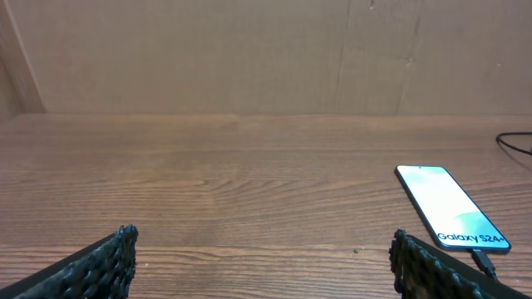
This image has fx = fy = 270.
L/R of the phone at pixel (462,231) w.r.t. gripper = right
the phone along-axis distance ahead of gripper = 164 millimeters
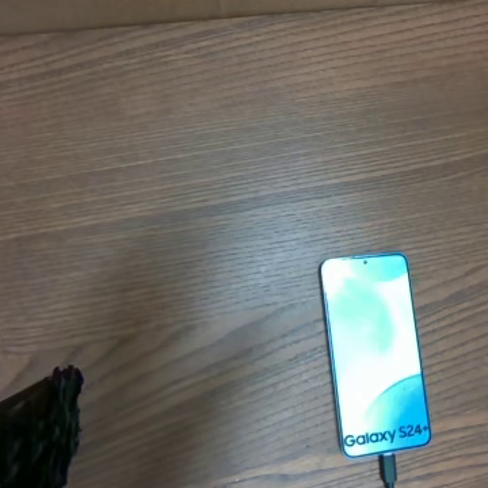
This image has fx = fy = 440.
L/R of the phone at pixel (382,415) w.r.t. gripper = right
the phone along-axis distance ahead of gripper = 185 millimeters
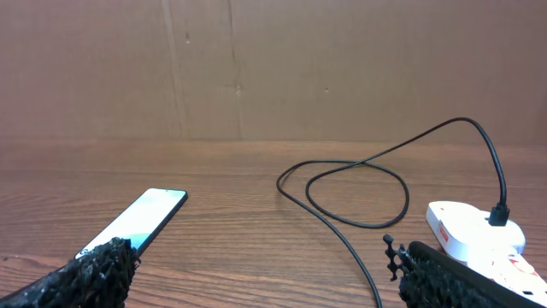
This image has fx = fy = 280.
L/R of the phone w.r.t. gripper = left
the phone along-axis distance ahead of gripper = 245 millimeters
